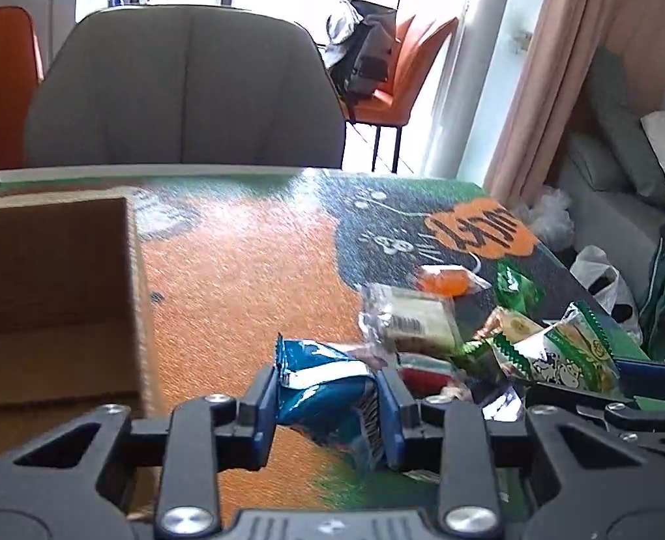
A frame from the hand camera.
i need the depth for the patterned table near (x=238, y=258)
0.421 m

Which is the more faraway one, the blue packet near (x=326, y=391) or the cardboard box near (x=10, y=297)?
the cardboard box

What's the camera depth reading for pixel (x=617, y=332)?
0.432 m

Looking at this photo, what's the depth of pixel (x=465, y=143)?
1.990 m

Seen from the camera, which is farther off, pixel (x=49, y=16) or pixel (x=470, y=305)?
pixel (x=49, y=16)

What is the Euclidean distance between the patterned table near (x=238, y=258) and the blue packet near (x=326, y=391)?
0.302 m

